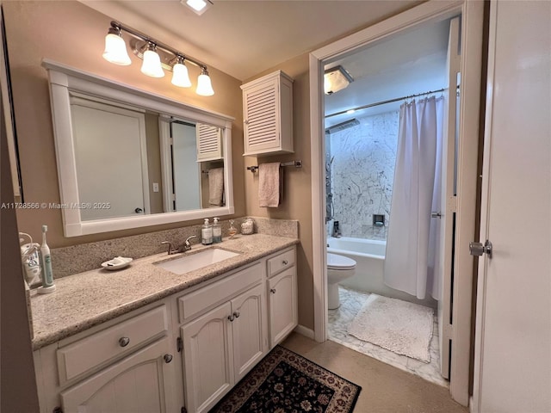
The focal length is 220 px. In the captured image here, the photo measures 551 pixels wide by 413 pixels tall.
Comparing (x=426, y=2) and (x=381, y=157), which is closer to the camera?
(x=426, y=2)

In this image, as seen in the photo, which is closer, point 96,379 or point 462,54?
point 96,379

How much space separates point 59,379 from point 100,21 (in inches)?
65.4

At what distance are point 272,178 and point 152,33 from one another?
1205mm

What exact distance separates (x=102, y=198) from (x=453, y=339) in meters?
2.10

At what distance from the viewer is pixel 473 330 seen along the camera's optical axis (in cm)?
117

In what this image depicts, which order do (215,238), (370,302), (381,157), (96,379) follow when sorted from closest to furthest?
(96,379) → (215,238) → (370,302) → (381,157)

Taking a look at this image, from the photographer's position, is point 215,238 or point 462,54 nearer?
point 462,54

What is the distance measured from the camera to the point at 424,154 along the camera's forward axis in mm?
2166

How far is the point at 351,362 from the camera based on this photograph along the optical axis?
1537mm

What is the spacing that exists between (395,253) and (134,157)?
2.42m

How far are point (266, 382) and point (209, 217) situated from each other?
3.88 feet

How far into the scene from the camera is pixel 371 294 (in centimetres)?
246

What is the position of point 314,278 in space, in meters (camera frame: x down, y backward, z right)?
(0.56, -1.74, 0.31)

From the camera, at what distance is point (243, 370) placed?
1318mm

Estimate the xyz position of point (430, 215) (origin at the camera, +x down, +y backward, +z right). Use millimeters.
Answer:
(85, -2090, 1461)

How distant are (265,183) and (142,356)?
132cm

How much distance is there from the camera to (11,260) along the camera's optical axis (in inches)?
12.4

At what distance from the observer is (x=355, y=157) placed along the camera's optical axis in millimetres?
3164

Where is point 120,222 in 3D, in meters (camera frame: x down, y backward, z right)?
(0.09, -1.27, -0.89)

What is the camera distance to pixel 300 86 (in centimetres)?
168

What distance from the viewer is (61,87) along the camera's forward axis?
1058mm

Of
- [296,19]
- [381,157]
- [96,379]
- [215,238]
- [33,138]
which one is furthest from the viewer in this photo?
[381,157]
